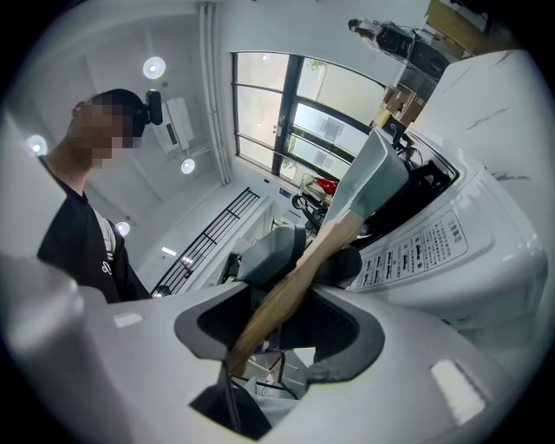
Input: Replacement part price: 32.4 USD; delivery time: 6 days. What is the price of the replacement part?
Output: 32.4 USD
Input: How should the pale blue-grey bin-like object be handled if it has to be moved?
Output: Hold it firmly by its sides and keep it level, in case there is anything inside.
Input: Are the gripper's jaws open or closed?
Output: I can't tell for sure, because the jaws aren't clearly visible in this view.
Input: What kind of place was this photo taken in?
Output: It was taken indoors, in a bright room with white walls, a high ceiling and large dark-framed windows.
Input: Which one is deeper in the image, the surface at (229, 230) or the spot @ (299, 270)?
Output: the surface at (229, 230)
